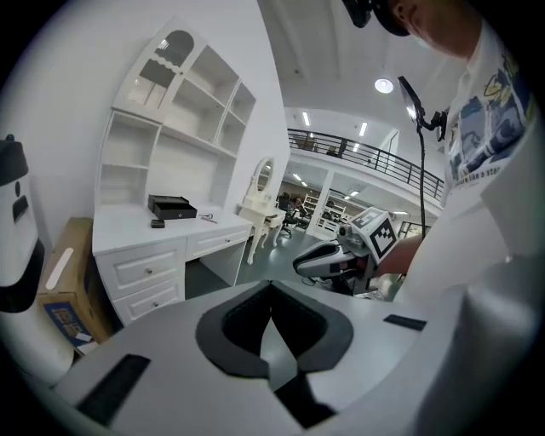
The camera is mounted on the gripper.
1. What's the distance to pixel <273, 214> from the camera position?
189 centimetres
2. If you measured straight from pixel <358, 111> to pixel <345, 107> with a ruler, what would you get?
49 centimetres
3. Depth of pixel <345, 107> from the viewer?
320 centimetres
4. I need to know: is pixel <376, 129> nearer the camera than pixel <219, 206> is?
No
